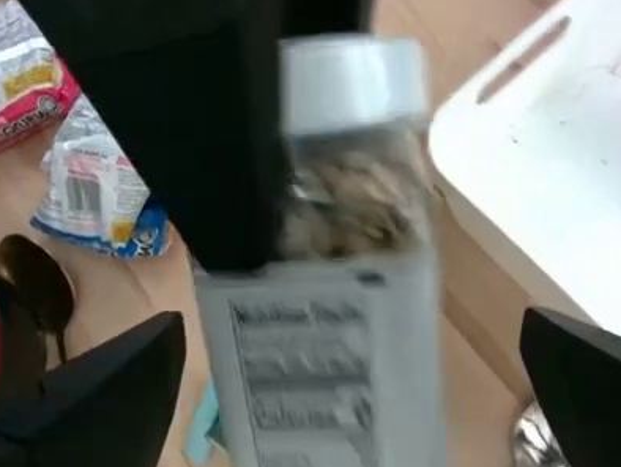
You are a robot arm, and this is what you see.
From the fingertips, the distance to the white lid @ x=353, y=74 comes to 56 millimetres.
